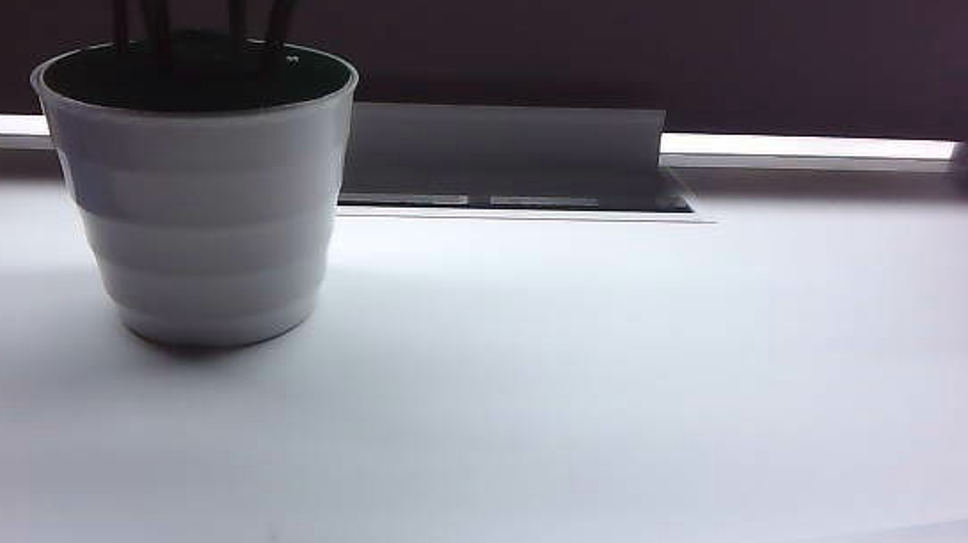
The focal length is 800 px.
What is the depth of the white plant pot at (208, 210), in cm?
39.5
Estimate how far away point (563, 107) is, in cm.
68.7
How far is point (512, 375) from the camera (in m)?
0.43
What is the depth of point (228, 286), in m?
0.41
